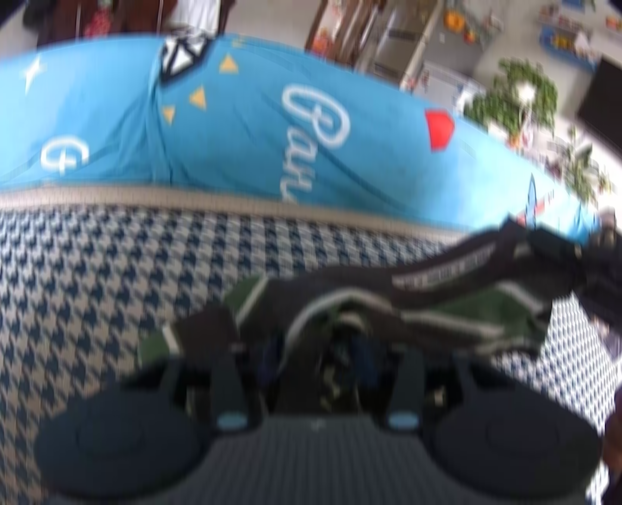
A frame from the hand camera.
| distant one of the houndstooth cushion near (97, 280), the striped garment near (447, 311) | the houndstooth cushion |
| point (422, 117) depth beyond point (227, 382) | 10.0 in |
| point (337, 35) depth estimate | 129.8 in |
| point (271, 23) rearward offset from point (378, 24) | 25.0 in |
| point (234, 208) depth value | 11.6 in |
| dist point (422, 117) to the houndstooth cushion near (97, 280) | 16.0 in |
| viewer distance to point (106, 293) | 7.3 in |
